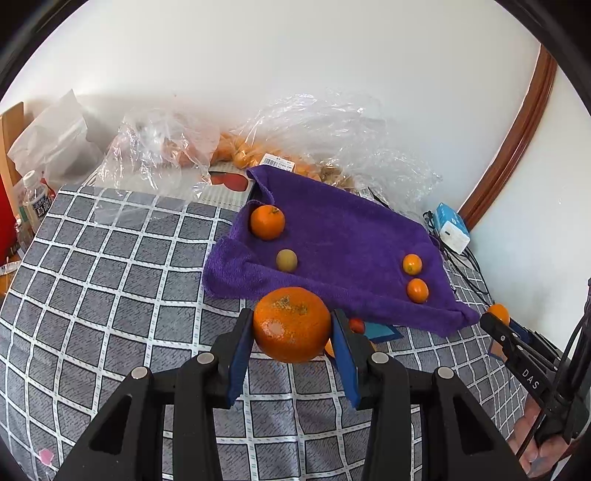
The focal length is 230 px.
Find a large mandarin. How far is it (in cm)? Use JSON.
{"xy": [292, 324], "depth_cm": 10.0}
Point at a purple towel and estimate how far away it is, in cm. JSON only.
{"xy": [340, 237], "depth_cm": 32.5}
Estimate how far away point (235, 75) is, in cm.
32.1
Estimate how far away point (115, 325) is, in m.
0.148
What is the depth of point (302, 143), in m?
0.392
